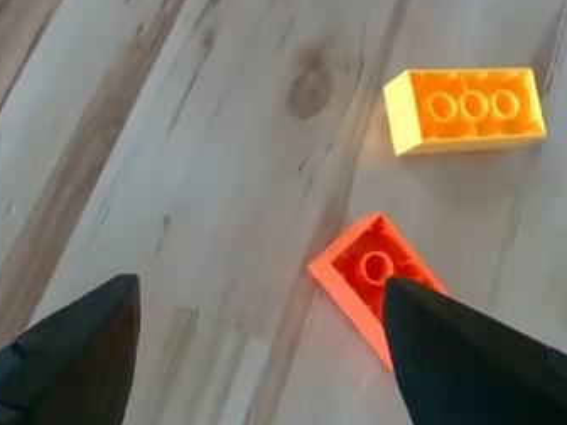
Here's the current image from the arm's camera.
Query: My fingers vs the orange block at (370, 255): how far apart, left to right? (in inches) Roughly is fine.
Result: 2 inches to the right, more or less.
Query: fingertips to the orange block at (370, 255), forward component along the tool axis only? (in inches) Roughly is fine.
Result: About 4 inches, forward only.
